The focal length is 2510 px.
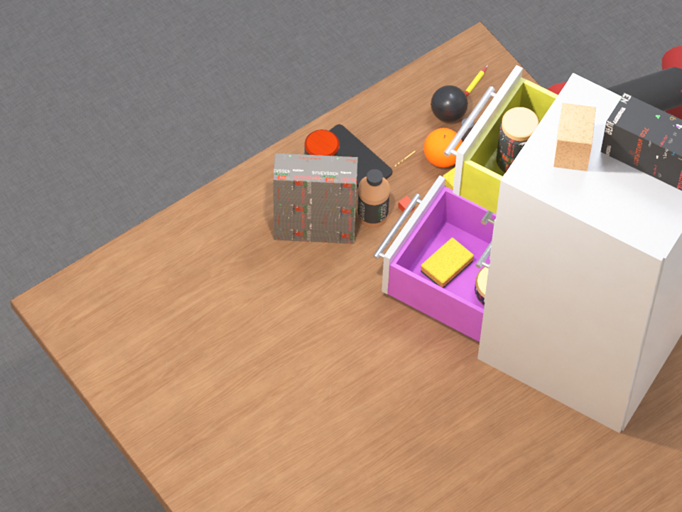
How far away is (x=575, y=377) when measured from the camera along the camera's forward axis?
4.496 metres

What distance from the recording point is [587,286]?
423.2cm

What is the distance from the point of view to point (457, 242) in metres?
4.720

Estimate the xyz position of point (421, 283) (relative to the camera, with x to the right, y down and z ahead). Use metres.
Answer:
(0.147, 0.050, 4.590)

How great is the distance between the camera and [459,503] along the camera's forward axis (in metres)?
4.487

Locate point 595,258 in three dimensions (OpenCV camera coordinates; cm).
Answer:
(42.1, 0.4, 415.1)

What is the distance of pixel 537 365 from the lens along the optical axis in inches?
178.60

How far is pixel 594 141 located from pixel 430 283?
0.544m

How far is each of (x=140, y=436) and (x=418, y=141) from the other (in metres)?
0.827

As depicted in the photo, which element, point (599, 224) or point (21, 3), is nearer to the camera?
point (599, 224)

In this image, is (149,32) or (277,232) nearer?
(277,232)

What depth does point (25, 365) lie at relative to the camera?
18.538 ft

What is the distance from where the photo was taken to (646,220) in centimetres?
408.8

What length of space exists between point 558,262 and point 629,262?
15.9 centimetres

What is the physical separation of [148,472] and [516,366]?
2.277ft

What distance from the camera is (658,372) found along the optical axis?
4632 millimetres

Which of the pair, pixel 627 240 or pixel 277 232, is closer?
pixel 627 240
